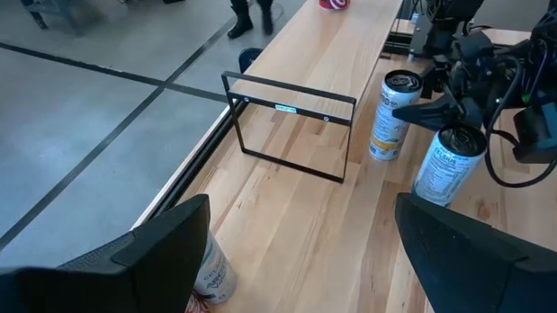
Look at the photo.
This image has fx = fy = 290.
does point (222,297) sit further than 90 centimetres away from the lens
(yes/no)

no

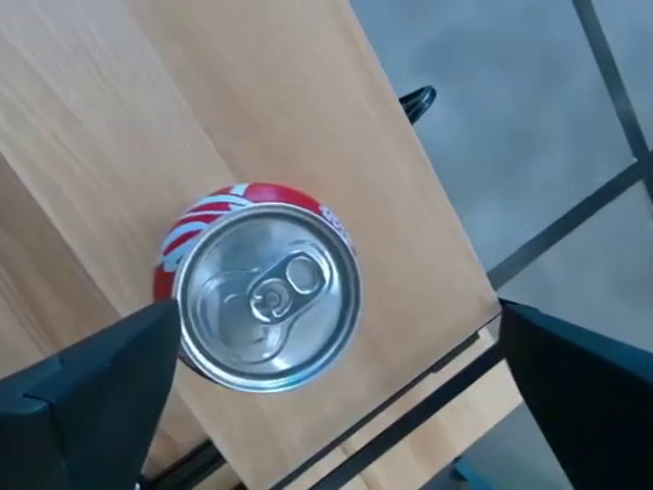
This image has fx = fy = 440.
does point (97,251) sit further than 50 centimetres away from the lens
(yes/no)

no

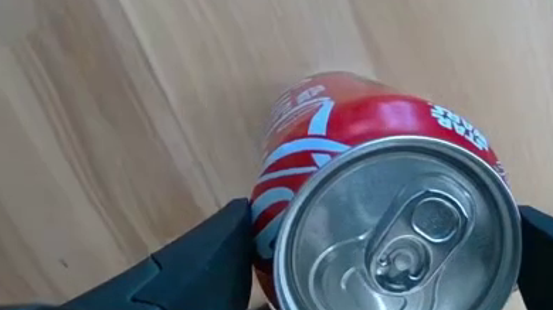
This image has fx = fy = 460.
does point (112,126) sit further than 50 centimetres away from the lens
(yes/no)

no

